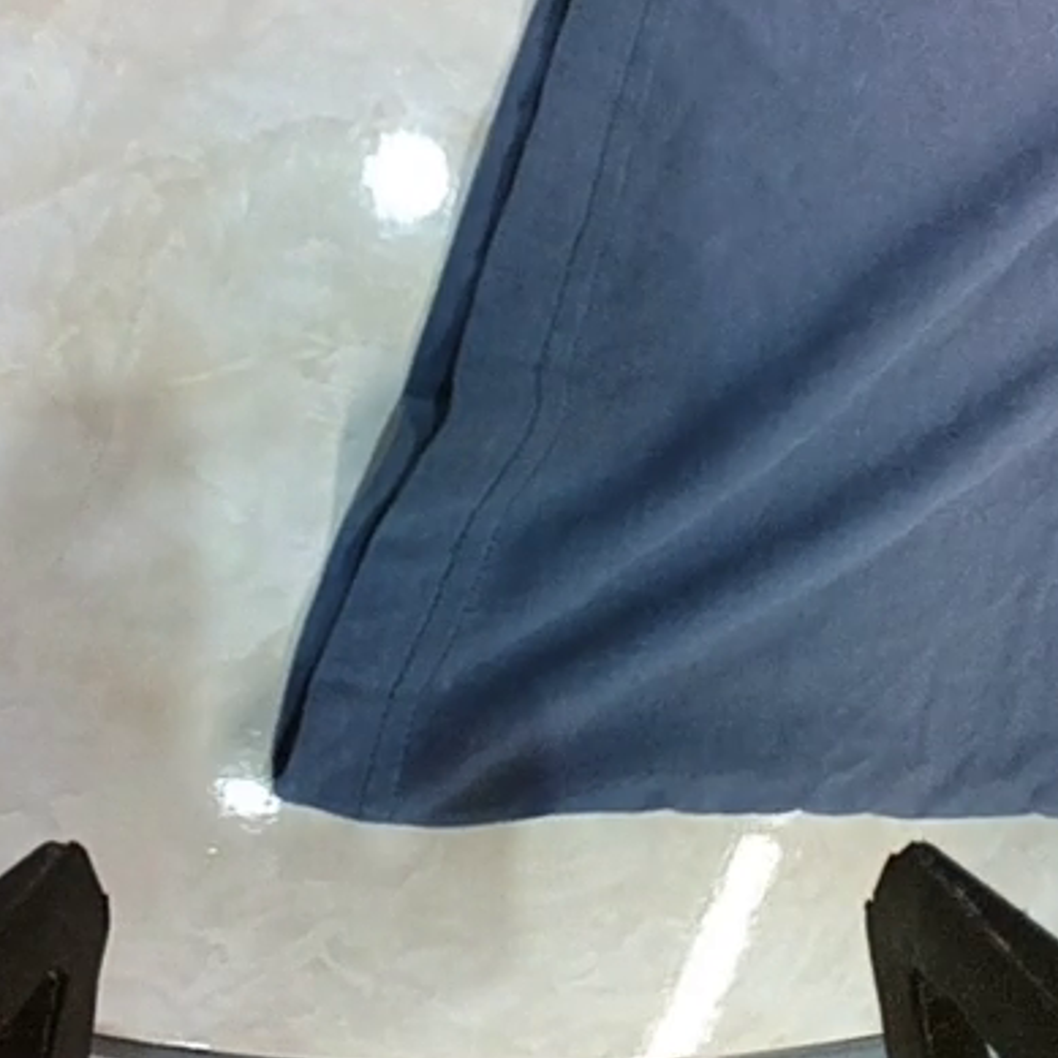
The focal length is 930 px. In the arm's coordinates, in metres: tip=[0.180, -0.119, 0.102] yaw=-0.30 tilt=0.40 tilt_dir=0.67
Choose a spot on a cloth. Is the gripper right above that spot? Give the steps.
Cloth: at (874, 441)
Going straight down, the gripper lands at: (378, 647)
Offset right in the picture ≈ 0.118 m
Offset up in the picture ≈ 0.039 m
Picture right, in the arm's axes = (cos(yaw), sin(yaw)) = (cos(-0.30), sin(-0.30)) = (0.955, -0.296)
Picture up, in the arm's axes = (-sin(yaw), cos(yaw)) = (0.296, 0.955)
Move = offset right × picture right + offset up × picture up = 0.118 × (0.955, -0.296) + 0.039 × (0.296, 0.955) = (0.124, 0.002) m
Target = tip + move = (0.180, -0.119) + (0.124, 0.002) = (0.304, -0.117) m
Length of the move = √(0.124² + 0.002²) = 0.124 m
Lined up (within 0.02 m)? 0.124 ≥ 0.02, so no
